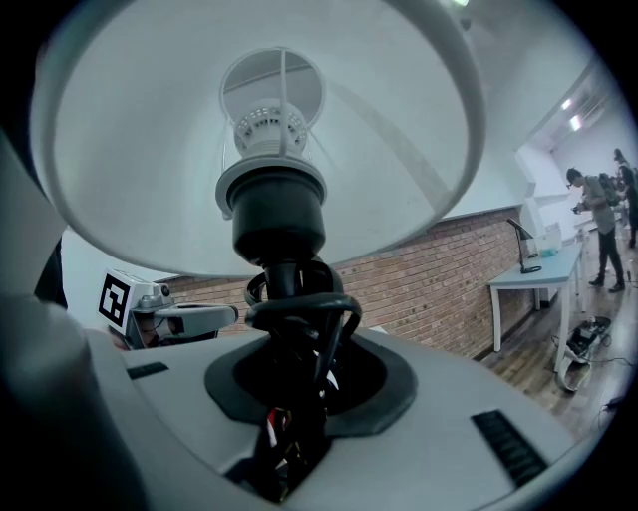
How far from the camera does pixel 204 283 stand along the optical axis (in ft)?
3.875

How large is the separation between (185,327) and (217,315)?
0.043m

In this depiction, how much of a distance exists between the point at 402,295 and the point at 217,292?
1.527 meters

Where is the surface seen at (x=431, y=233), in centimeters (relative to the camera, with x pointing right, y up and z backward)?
(95.3, 17.2, -110.4)

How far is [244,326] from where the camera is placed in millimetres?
1087

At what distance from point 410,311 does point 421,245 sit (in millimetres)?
542

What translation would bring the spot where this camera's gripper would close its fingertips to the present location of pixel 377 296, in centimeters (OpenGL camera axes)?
(44.1, -27.2, -95.0)

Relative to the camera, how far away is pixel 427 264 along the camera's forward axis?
41.84 inches

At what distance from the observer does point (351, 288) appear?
108.3cm

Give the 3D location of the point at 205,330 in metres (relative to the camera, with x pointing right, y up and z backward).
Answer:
(-0.142, -0.098, -0.151)

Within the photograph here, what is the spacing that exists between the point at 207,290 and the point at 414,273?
5.796 feet

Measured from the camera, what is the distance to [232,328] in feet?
3.575

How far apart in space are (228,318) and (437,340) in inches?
58.07

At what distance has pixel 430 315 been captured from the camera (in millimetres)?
989

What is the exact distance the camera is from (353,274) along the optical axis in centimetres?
110.1

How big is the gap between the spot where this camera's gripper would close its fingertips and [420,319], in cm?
128.1

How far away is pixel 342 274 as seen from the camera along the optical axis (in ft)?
3.632

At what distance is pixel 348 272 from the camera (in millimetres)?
1106

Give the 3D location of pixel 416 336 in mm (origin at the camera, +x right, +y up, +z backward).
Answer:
(761, -655, -972)

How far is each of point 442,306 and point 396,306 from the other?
42.4cm
